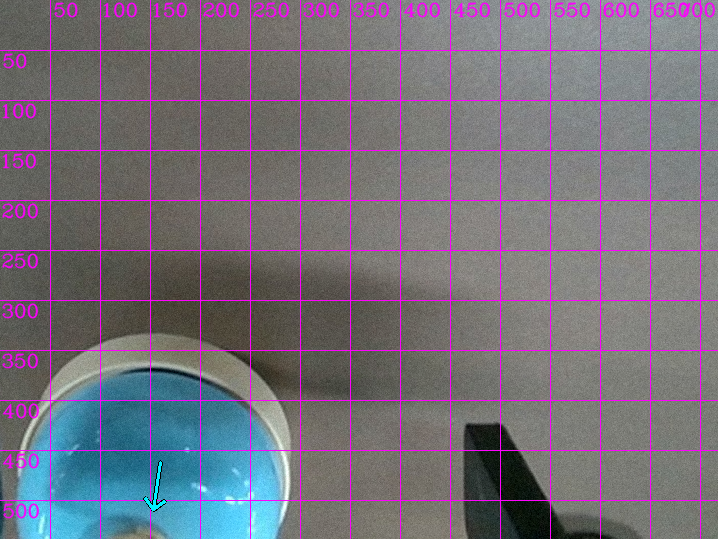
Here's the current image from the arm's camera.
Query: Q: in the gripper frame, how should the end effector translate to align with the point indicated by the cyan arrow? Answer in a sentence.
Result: Pointing the fingers straight at the point indicated by the cyan arrow calls for a shift of 1.5 centimeters left and 1.0 centimeters down.
